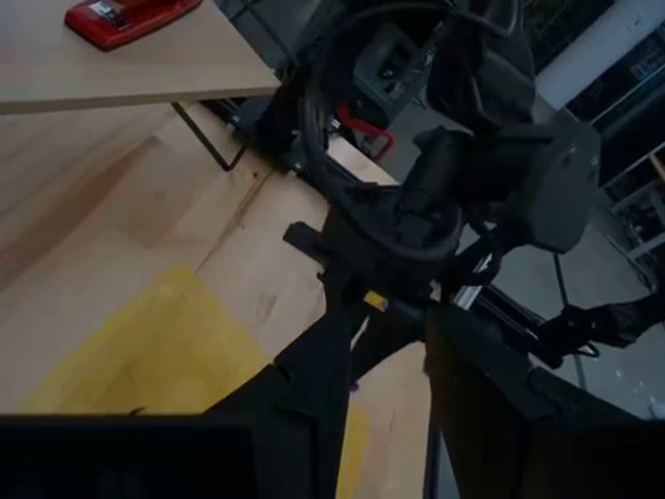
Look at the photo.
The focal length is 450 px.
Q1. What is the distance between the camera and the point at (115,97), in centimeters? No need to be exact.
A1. approximately 35 centimeters

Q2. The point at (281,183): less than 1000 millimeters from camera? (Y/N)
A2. Y

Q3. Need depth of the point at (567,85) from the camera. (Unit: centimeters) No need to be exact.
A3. approximately 487 centimeters

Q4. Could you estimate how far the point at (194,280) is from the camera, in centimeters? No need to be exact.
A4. approximately 48 centimeters

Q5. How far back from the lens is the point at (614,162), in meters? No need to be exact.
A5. approximately 0.56 meters

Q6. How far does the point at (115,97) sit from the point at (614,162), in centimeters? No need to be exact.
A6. approximately 57 centimeters

